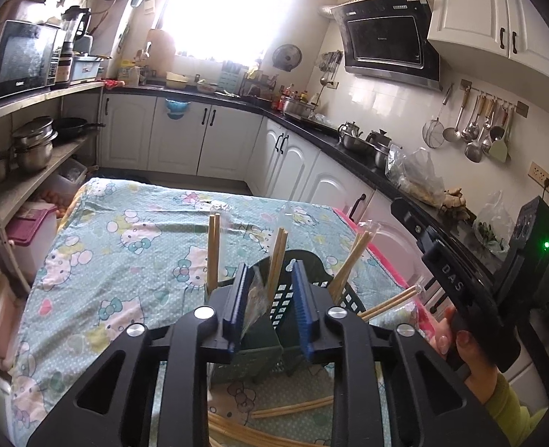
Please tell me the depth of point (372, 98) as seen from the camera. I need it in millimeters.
1339
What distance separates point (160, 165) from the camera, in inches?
61.1
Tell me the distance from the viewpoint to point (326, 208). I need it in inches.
29.5
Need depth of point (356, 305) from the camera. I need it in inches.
9.8
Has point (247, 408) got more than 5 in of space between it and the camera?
yes
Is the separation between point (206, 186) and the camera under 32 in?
no
